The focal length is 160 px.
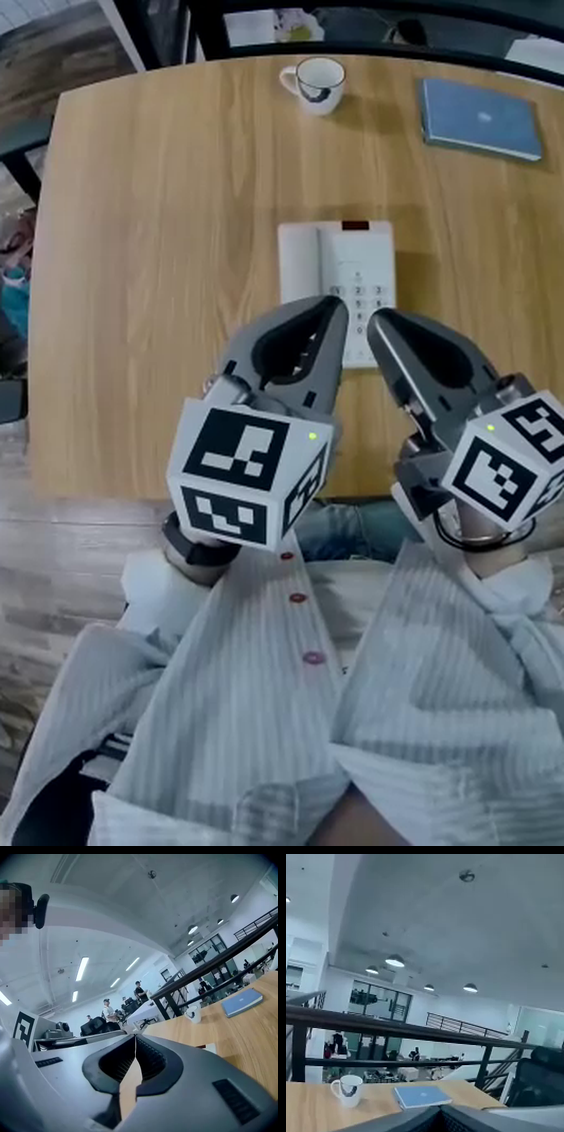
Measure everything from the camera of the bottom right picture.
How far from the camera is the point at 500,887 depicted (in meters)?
2.358

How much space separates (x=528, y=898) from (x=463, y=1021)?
16.170 ft

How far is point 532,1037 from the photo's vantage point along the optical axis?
191.29 inches

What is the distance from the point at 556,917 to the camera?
2.473 m

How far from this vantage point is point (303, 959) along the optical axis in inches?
160.29

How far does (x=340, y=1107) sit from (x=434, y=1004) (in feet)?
21.856

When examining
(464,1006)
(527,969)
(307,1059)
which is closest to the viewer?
(307,1059)

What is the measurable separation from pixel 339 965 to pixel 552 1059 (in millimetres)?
6593

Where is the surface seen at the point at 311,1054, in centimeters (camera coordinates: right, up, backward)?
(-164.6, -79.6, -193.5)

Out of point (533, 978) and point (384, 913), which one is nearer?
point (384, 913)

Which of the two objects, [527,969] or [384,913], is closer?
[384,913]

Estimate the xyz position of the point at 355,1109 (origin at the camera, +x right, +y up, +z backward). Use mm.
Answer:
(-233, -360, -406)

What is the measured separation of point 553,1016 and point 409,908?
18.203ft

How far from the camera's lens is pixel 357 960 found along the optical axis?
5763mm

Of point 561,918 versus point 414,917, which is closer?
point 561,918

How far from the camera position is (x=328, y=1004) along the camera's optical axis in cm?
536.5

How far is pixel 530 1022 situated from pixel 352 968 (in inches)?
274.38

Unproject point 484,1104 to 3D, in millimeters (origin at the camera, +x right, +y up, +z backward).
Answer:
(274, -500, -580)

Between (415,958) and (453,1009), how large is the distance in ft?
8.585

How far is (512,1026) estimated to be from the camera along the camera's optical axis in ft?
18.170

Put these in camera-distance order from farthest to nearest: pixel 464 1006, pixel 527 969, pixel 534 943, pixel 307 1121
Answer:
pixel 464 1006
pixel 527 969
pixel 534 943
pixel 307 1121

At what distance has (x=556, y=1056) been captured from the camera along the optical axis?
98.3 cm

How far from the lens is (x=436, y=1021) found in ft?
22.094
